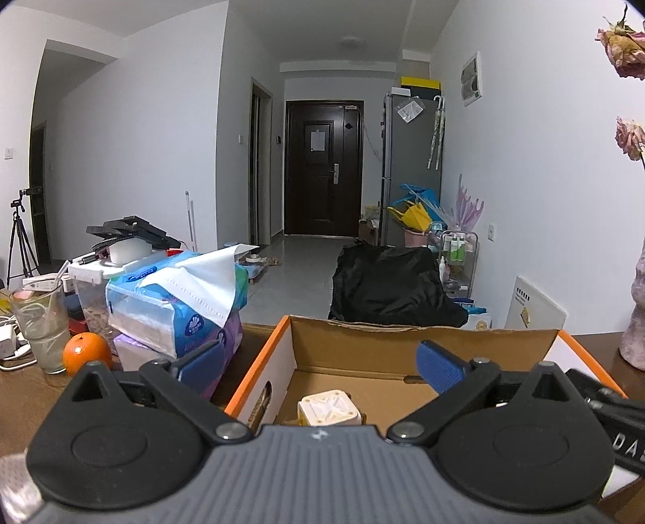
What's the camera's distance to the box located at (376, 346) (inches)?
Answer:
12.3 in
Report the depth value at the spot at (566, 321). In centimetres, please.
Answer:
79.6 cm
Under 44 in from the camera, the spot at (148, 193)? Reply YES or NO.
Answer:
NO
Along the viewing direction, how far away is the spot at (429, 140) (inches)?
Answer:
99.4 in
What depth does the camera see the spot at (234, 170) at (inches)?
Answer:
109.6 in
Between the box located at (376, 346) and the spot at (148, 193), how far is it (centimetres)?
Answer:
281.8 cm
